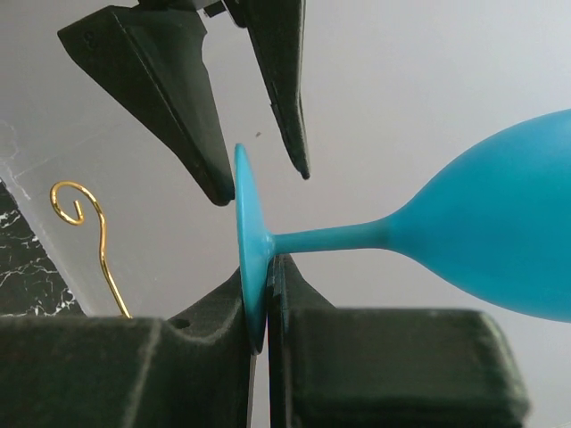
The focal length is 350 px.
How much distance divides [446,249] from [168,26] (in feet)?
0.439

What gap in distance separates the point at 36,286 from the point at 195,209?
26.2 cm

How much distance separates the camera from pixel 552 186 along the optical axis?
0.334ft

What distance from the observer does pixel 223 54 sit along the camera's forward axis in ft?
1.777

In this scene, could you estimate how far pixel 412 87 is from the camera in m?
0.544

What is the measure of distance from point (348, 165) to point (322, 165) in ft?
0.137

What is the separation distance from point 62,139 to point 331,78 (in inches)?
17.40

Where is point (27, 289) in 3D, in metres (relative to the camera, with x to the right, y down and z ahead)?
(-0.377, 0.105, 0.505)

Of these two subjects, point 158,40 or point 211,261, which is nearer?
point 158,40

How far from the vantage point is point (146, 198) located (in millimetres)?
580

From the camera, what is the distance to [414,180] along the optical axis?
0.568 metres

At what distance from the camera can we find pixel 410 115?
551 millimetres

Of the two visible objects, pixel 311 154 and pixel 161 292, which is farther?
pixel 161 292

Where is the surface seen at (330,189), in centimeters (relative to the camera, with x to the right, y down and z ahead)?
(7.2, -4.5, 57.4)

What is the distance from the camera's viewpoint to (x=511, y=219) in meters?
0.106

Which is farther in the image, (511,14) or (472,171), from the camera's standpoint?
(511,14)

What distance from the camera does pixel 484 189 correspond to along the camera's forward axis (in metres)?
0.111

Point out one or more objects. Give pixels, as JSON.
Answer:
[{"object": "blue wine glass", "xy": [500, 223]}]
